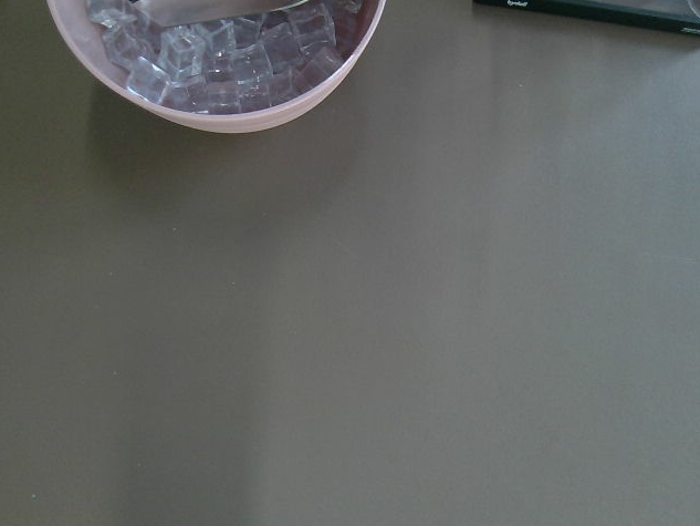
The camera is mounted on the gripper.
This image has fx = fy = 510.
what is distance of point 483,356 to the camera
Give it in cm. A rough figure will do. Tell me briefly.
The camera is separated from point 483,356 by 38 cm.
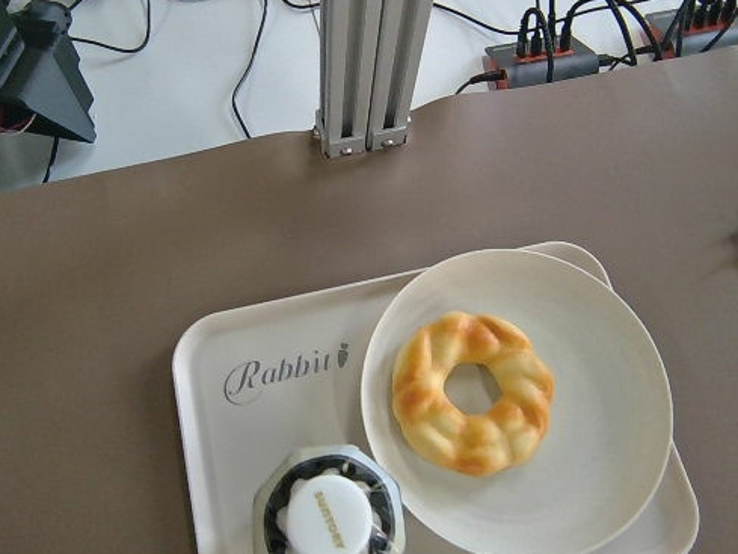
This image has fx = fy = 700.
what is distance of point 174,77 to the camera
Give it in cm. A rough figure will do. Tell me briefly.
The camera is separated from point 174,77 by 67 cm.
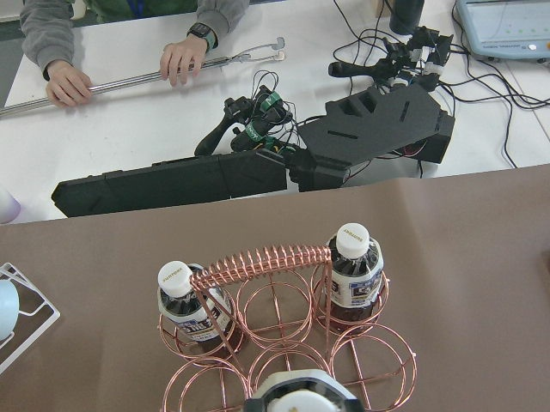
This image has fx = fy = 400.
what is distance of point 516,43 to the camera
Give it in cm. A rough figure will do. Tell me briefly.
The camera is separated from point 516,43 by 90 cm.
